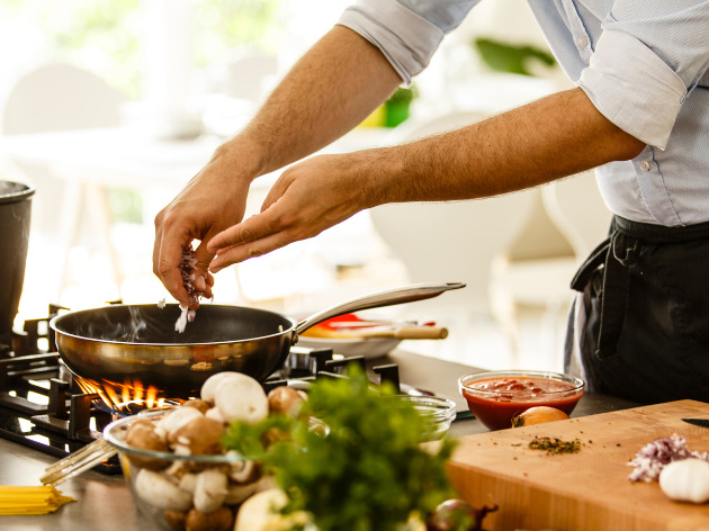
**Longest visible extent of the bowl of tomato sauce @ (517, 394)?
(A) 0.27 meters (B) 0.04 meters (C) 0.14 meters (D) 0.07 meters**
(C)

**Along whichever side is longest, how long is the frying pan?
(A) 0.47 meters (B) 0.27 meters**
(A)

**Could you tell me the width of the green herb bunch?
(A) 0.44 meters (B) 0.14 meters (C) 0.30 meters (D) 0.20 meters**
(B)

